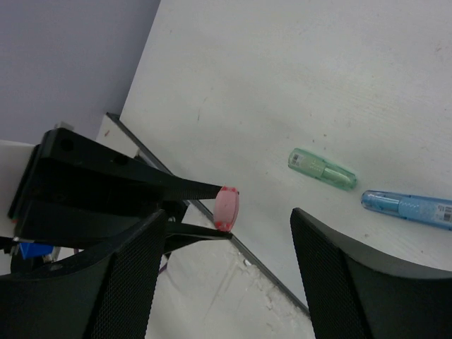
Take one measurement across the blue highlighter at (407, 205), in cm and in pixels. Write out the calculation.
Actual span ≈ 2.3 cm
Edge pixels: (405, 219), (409, 195)
Span in pixels = √((409 − 405)² + (219 − 195)²) = 24 px
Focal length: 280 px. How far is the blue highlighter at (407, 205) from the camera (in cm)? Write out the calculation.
Depth = focal length × actual span ÷ span in pixels = 280 × 2.3 ÷ 24 = 26.8 cm
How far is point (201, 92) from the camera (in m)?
0.482
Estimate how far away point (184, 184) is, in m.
0.194
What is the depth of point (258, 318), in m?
0.367
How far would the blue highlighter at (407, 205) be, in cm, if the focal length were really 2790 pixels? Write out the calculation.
Depth = focal length × actual span ÷ span in pixels = 2790 × 2.3 ÷ 24 = 267.4 cm
